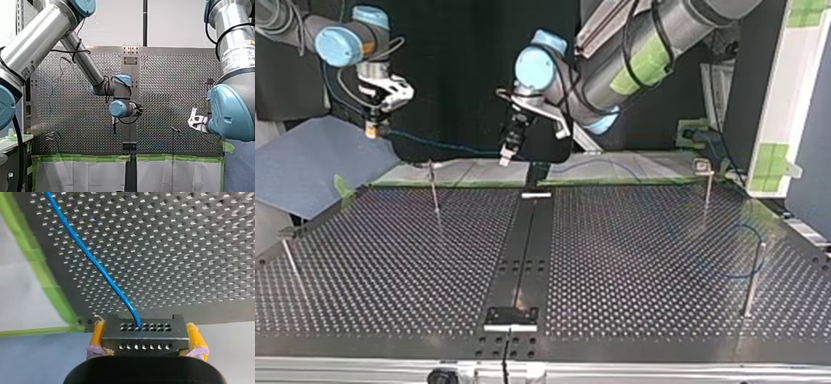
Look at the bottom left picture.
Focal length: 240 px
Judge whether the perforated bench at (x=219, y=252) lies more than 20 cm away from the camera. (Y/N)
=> Y
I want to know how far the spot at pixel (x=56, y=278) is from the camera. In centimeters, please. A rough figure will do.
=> 51
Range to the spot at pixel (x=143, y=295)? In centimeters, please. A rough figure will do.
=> 50
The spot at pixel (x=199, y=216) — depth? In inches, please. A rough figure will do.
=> 14
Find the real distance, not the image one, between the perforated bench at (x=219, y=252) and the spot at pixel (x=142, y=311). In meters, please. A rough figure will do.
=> 0.21
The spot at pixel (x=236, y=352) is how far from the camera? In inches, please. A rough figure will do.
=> 22
